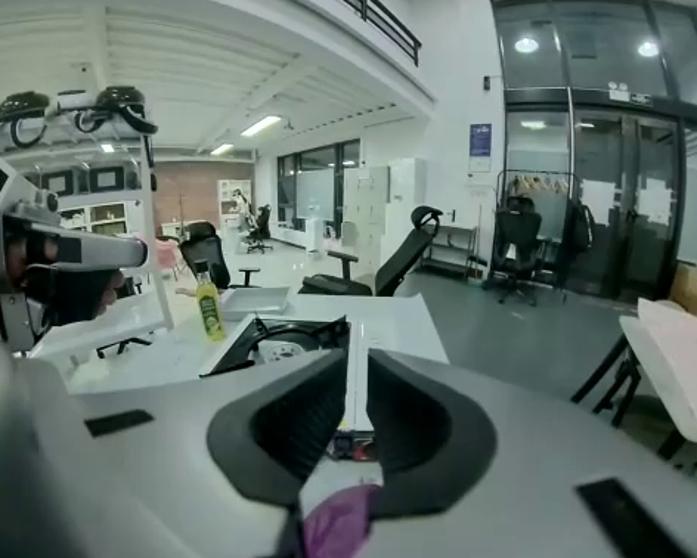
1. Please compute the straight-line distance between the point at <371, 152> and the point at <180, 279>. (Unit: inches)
159.4in
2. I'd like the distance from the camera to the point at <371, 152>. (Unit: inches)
137.4in
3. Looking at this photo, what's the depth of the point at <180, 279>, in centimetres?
344.4cm
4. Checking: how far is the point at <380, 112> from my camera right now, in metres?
3.087m
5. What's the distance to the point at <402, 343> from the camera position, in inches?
20.4in
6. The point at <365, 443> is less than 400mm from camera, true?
yes
